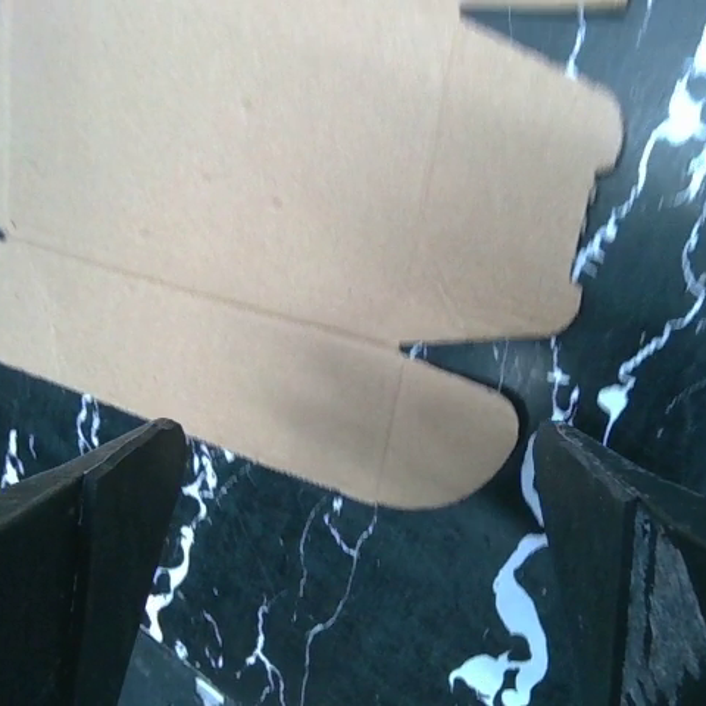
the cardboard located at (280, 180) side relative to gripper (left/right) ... Left.
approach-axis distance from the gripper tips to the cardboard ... 8.3cm.
